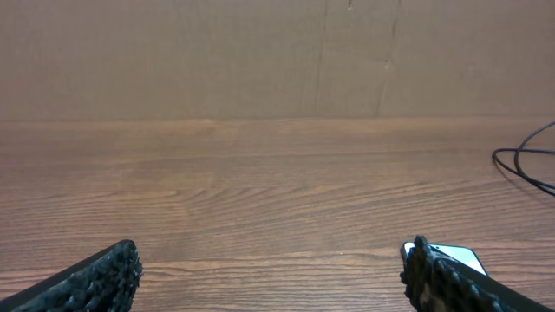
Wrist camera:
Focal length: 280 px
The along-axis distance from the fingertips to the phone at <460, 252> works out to 15.1 centimetres.
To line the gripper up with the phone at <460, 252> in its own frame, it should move 19.4 centimetres to the right and 15.0 centimetres down.
